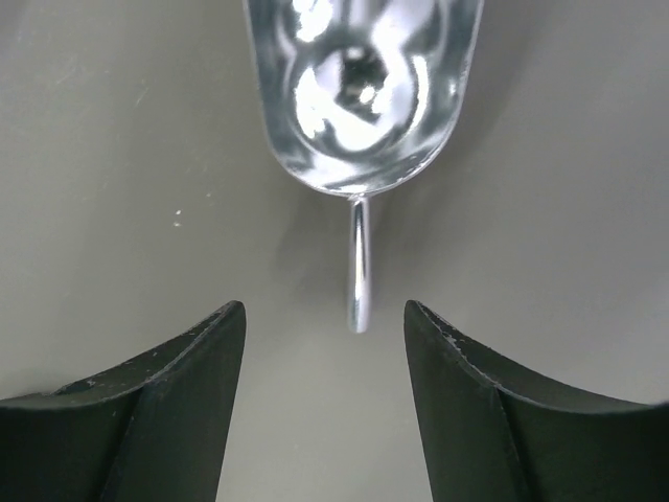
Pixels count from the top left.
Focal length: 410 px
Compared with the jaws, the metal scoop at (363, 77) is off to the right.
Projected onto the approach axis, the distance from the fingertips to the metal scoop at (363, 77) comes to 5 cm.
